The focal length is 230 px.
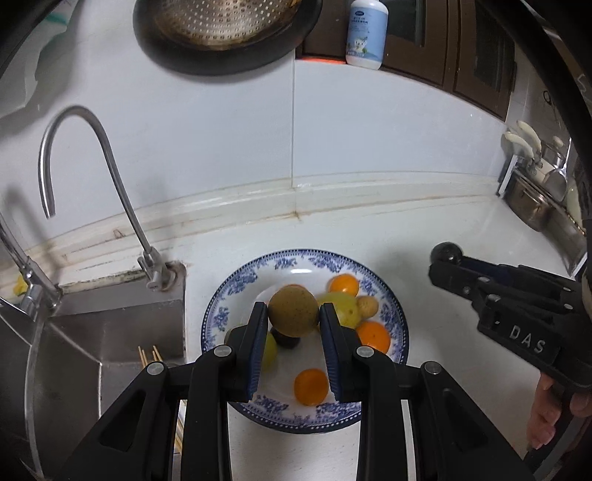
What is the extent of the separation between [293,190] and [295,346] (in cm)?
23.6

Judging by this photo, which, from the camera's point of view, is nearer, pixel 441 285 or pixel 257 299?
pixel 441 285

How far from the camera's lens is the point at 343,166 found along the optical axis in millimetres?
355

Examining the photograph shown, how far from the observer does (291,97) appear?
255 millimetres

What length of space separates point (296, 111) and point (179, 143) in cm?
16.6

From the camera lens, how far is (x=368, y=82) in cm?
25.6

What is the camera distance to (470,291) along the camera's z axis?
0.105 metres

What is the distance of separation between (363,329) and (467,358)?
156 millimetres

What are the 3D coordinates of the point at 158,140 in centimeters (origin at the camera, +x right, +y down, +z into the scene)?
(-18.0, -14.7, 23.9)

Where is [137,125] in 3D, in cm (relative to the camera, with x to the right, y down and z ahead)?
(-20.4, -16.4, 21.2)

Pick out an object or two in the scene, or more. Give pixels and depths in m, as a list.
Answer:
- counter (425, 236): 0.348 m
- plate (221, 296): 0.247 m

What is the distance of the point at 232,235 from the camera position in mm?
339

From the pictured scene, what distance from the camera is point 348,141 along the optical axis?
12.78 inches

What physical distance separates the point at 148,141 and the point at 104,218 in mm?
156

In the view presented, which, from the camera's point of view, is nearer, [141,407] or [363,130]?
[141,407]

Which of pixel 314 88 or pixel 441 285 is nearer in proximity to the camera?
pixel 441 285

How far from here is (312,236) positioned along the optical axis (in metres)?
0.340

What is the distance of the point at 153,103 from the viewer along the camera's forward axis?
0.201 m
